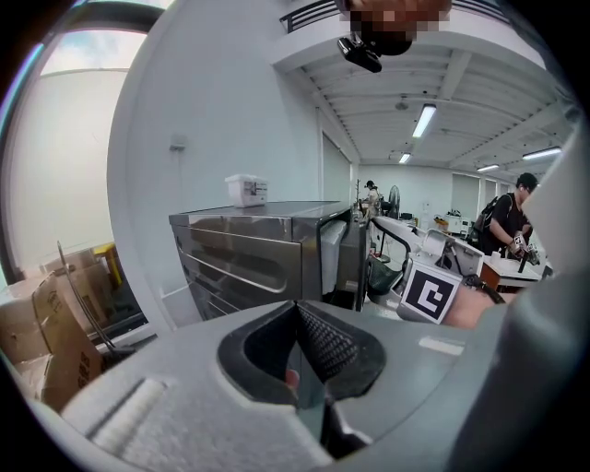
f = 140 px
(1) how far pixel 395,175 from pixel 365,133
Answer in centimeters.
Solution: 256.3
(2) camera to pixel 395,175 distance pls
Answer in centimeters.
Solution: 437.1
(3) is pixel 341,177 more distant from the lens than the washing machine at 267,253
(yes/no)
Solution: yes
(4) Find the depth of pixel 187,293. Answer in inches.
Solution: 20.6
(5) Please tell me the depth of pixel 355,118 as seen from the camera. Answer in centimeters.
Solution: 228.2
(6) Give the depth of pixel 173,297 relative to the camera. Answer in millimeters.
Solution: 477
